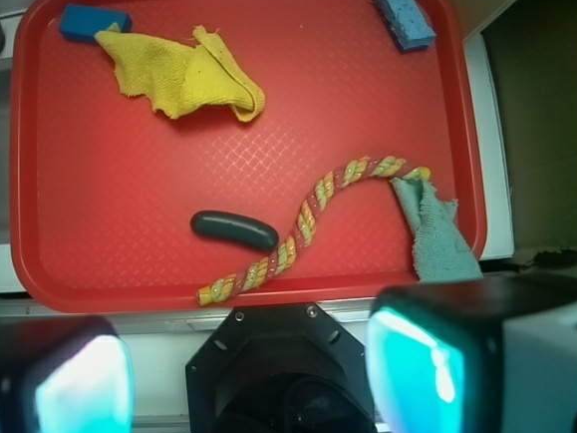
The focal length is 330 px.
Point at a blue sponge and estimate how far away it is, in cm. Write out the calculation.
Location: (404, 14)
Edges: (387, 24), (417, 5)
Span in the image = √((417 - 387)² + (24 - 5)²) = 36 px
Actual span ≈ 3.4 cm
Depth = focal length · actual span / span in the image = 330 · 3.4 / 36 = 31.2 cm
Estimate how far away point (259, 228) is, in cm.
29.1
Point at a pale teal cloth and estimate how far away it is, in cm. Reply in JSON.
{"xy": [437, 234], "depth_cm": 29.2}
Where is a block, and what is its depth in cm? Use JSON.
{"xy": [94, 20], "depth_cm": 30.9}
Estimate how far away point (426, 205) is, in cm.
29.6
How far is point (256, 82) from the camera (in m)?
0.32
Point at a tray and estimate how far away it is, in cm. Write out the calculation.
Location: (108, 194)
Edges: (10, 148), (474, 126)
Span in the image = √((474 - 10)² + (148 - 126)²) = 465 px
Actual span ≈ 44.2 cm
Depth = focal length · actual span / span in the image = 330 · 44.2 / 465 = 31.4 cm
